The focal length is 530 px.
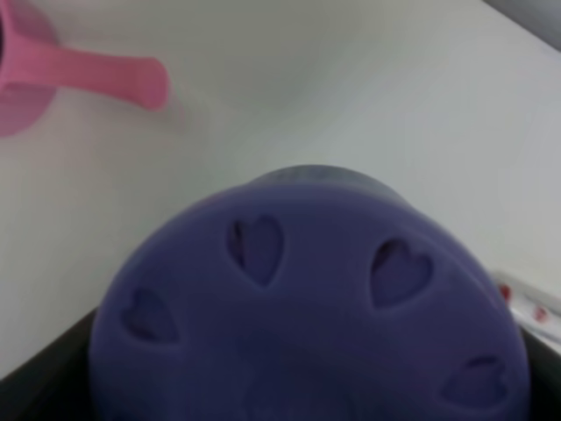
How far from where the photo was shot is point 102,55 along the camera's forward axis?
0.231m

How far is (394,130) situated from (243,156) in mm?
80

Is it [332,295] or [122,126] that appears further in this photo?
[122,126]

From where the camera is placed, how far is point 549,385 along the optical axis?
8.7cm

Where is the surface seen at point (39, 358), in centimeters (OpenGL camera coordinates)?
(-4.1, -2.5, -9.2)

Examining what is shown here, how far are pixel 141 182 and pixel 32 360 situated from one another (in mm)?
201

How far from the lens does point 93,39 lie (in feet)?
0.934

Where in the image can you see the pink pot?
[97, 78]

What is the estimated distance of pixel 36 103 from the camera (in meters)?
0.268

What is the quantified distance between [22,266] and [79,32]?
0.128m

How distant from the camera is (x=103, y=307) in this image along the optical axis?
8.4 cm

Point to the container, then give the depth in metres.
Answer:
(307, 307), 0.075 metres

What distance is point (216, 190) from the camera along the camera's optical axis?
0.931 feet

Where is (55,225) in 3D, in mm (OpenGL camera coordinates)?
(-121, -8, -287)

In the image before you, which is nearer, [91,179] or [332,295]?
[332,295]

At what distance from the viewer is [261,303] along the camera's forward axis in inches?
2.97

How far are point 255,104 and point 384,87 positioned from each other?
0.068 metres

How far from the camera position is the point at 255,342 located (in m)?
0.075

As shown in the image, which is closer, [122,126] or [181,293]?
[181,293]
